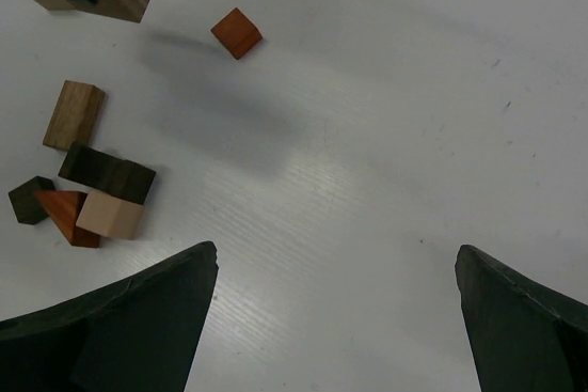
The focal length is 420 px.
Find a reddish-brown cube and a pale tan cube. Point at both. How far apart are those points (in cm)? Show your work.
Reddish-brown cube: pixel (238, 34), depth ≈ 34.4 cm
Pale tan cube: pixel (108, 216), depth ≈ 31.2 cm
Offset across the image ≈ 17.3 cm
Depth offset = 34.4 - 31.2 = 3.2 cm
Straight-line distance = sqrt(offset across the image^2 + depth offset^2) = sqrt(17.3^2 + 3.2^2) = 17.6 cm
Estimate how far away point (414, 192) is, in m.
0.317
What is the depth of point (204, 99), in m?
0.353
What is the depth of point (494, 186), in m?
0.310
